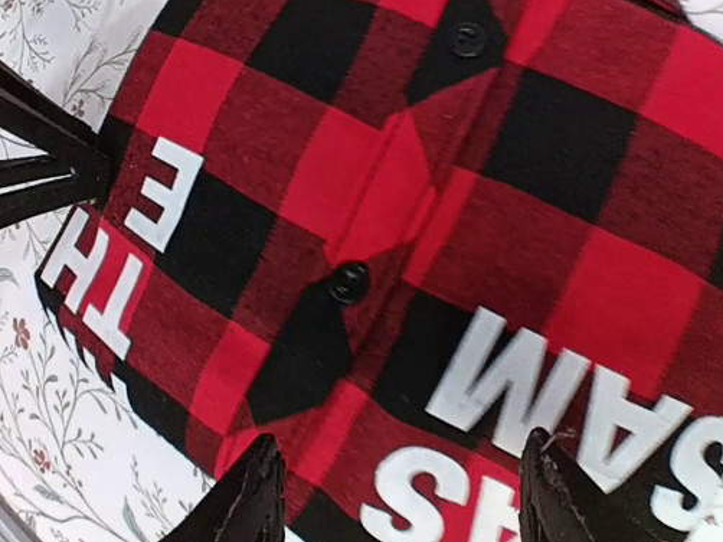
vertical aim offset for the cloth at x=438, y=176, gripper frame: Up 0.034 m
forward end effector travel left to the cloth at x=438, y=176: 0.070 m
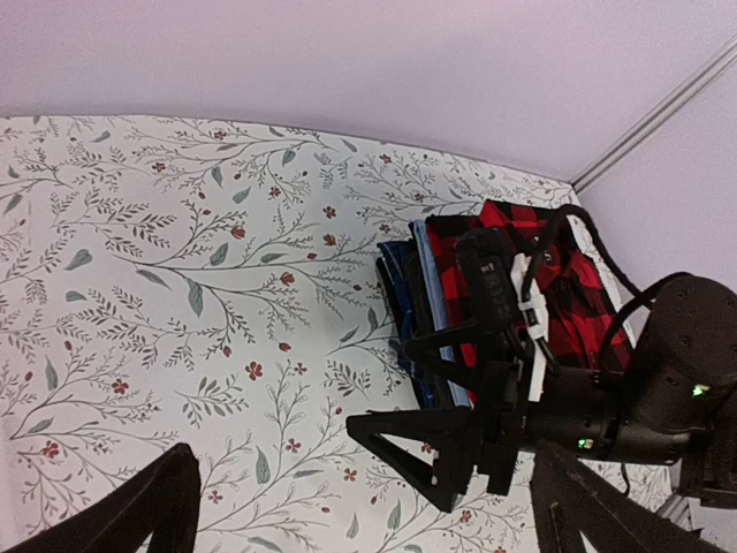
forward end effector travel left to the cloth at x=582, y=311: 0.261 m
